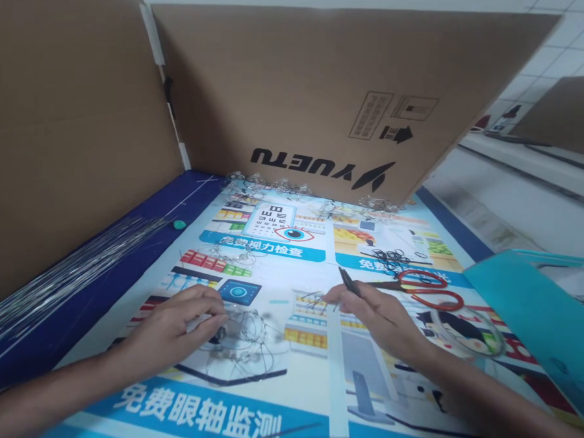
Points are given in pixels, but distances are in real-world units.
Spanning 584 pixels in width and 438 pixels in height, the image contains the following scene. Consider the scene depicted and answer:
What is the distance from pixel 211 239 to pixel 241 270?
0.342 ft

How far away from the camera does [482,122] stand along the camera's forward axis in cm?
89.1

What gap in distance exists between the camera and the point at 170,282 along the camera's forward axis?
304mm

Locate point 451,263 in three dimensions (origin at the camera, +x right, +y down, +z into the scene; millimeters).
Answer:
(317, 117, 457)

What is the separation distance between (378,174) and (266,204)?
29.4 centimetres

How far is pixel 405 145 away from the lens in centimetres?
45.4

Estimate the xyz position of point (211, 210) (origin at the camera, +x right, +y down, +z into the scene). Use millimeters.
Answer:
(-194, -26, 473)

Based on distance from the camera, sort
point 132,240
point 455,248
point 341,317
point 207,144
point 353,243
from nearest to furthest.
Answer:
point 341,317, point 132,240, point 353,243, point 455,248, point 207,144

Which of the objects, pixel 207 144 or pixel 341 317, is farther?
pixel 207 144

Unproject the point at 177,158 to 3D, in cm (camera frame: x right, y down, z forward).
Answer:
(-33.9, -23.8, 56.2)

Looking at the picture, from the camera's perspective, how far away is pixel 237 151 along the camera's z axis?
0.548m

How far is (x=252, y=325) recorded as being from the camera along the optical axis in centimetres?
27.0

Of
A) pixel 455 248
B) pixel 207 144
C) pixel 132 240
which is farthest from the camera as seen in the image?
pixel 207 144

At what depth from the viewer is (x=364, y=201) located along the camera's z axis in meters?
0.544

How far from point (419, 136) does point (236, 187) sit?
16.89 inches

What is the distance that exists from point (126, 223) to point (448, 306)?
1.995ft

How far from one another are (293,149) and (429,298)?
1.582 feet

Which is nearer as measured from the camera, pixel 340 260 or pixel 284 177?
pixel 340 260

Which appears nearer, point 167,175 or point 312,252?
point 312,252

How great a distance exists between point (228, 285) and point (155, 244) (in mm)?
177

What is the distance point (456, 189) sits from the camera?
779 mm

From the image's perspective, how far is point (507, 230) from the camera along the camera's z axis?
0.595 meters

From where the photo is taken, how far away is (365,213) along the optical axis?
1.808 feet
